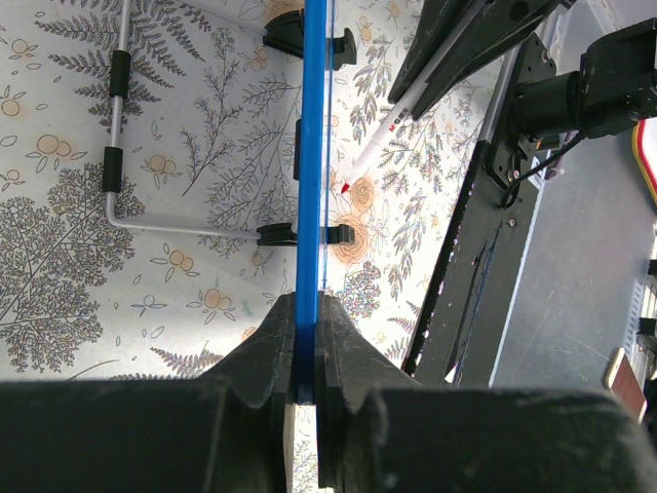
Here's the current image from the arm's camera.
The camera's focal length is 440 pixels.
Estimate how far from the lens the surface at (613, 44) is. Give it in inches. Its depth is about 16.4in.
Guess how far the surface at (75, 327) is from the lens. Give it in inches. Depth: 9.7in.
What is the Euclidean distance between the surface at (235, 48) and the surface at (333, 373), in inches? Approximately 11.3in.
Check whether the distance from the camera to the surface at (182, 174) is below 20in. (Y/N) Y
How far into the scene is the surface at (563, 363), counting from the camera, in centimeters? That's 59.0cm.
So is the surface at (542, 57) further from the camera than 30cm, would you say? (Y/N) Y
